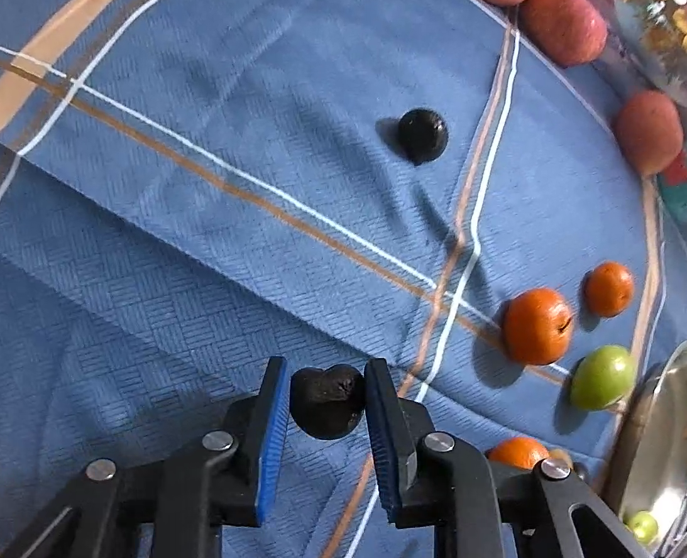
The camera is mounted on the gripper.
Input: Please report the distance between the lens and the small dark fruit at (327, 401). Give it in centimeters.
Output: 12.0 centimeters
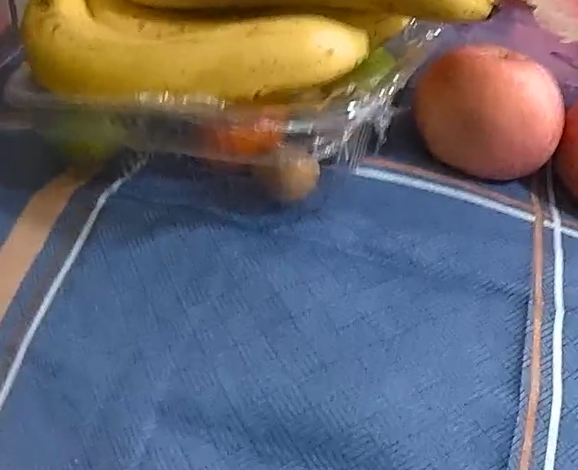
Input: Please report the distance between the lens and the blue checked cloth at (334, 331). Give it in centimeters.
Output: 15.9 centimeters
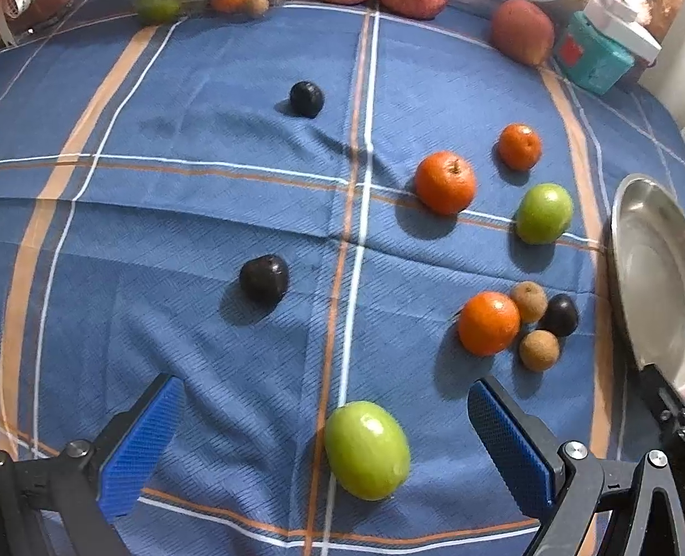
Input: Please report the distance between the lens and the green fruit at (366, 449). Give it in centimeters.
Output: 14.0 centimeters
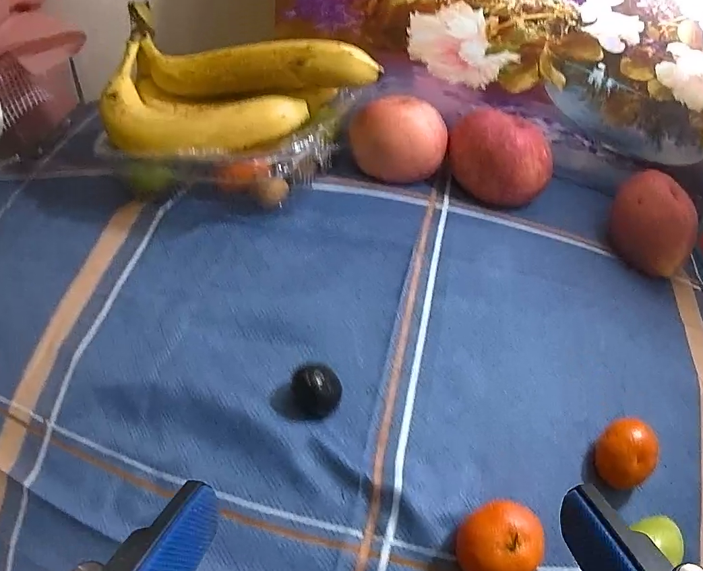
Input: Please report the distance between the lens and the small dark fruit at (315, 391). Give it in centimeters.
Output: 18.7 centimeters
